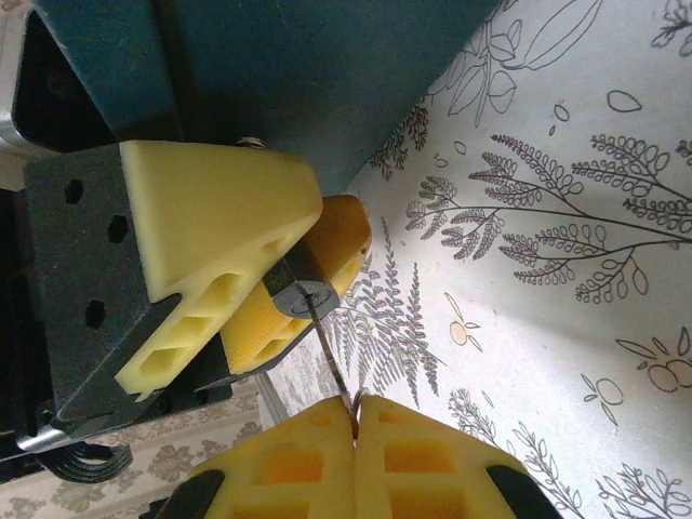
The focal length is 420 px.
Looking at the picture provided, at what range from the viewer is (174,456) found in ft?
2.283

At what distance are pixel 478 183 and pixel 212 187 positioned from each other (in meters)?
0.071

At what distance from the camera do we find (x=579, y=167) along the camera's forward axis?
86 mm

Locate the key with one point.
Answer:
(331, 361)

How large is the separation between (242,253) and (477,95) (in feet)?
0.242

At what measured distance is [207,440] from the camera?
0.711 meters

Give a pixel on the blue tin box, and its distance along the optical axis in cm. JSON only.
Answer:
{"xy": [280, 65], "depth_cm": 9.1}

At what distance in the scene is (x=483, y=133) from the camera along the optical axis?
0.110 m

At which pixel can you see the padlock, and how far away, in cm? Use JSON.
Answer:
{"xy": [300, 294], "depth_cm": 9.7}

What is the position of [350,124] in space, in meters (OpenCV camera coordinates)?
(0.001, -0.040, 0.126)

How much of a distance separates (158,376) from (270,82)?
7.0 cm

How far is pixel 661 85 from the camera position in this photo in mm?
69

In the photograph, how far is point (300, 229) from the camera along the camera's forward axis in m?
0.090

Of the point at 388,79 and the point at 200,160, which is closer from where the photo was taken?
the point at 200,160

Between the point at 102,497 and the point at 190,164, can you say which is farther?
the point at 102,497

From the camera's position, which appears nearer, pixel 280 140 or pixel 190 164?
pixel 190 164

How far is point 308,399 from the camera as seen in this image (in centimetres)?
36.3

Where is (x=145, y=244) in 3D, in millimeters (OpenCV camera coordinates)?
(-35, -2, 72)

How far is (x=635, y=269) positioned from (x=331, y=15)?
77 millimetres

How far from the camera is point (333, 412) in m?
0.082
